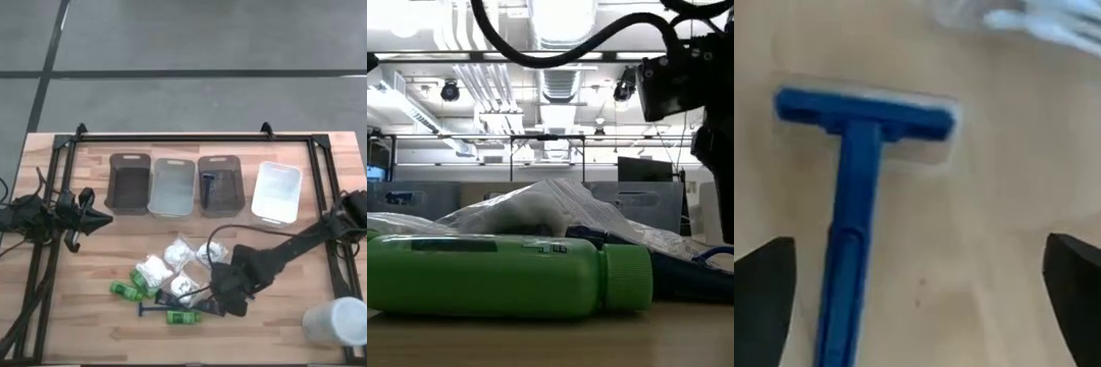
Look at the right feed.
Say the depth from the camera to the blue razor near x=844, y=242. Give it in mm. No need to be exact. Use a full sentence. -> The image puts the blue razor near x=844, y=242 at a depth of 113 millimeters.
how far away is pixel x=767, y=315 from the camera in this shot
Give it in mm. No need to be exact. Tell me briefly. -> The range from the camera to pixel x=767, y=315 is 84 millimeters.
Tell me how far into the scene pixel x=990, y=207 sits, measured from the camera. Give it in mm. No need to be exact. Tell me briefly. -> From the lens, pixel x=990, y=207 is about 124 millimeters away.
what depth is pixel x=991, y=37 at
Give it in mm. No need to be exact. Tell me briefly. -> In camera coordinates, pixel x=991, y=37 has a depth of 115 millimeters.
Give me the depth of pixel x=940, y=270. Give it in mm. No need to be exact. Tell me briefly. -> The range from the camera to pixel x=940, y=270 is 126 millimeters.
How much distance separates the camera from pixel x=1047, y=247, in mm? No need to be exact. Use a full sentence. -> From where the picture was taken, pixel x=1047, y=247 is about 124 millimeters away.
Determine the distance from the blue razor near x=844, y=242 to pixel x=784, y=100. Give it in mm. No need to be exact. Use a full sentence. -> Going straight from the blue razor near x=844, y=242 to pixel x=784, y=100 covers 36 millimeters.
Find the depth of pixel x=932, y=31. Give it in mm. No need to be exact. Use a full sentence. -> From where the picture was taken, pixel x=932, y=31 is about 114 millimeters away.
